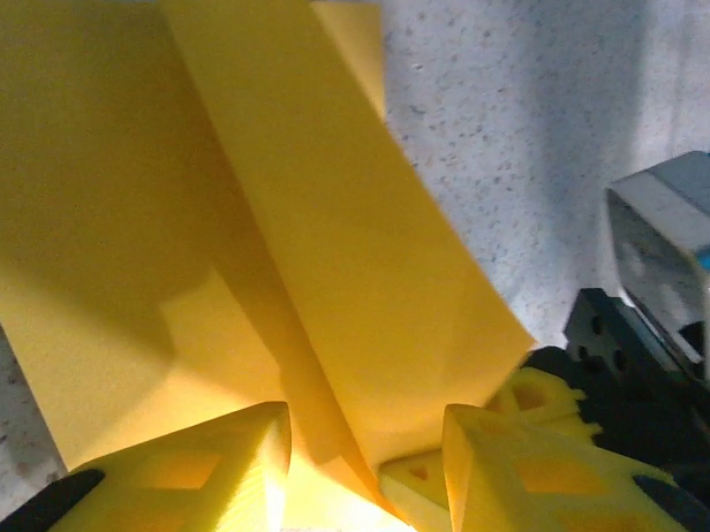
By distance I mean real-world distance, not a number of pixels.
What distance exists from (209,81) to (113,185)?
2.7 cm

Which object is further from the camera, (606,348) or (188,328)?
(606,348)

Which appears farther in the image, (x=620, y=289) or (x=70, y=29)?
(x=620, y=289)

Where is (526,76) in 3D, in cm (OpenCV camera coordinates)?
(6.9, -7.7, 17.9)

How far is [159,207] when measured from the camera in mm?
90

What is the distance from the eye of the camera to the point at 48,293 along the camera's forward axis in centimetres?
8.0

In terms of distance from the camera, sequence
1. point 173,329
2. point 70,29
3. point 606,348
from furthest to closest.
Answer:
1. point 606,348
2. point 173,329
3. point 70,29

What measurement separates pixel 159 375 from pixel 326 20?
0.091 meters

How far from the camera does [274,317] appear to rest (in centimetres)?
11.6

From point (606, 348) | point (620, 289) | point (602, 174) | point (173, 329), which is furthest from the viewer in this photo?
point (620, 289)

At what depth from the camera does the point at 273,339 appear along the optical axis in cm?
11.8

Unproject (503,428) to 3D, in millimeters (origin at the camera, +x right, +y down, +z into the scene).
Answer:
(26, 28, 78)

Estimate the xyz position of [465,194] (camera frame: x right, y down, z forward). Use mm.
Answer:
(41, -27, 168)

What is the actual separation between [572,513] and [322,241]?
0.066 meters

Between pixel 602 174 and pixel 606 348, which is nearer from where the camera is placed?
pixel 606 348

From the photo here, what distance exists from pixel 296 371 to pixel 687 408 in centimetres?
11.1

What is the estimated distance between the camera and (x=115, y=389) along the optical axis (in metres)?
0.093

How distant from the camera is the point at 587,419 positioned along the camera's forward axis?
125mm

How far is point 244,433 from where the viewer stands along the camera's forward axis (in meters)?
0.076

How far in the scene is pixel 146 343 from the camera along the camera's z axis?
9.5 cm

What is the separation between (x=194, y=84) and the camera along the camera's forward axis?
0.291ft

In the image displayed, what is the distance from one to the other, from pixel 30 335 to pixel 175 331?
0.027 m

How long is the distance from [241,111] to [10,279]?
0.050 meters
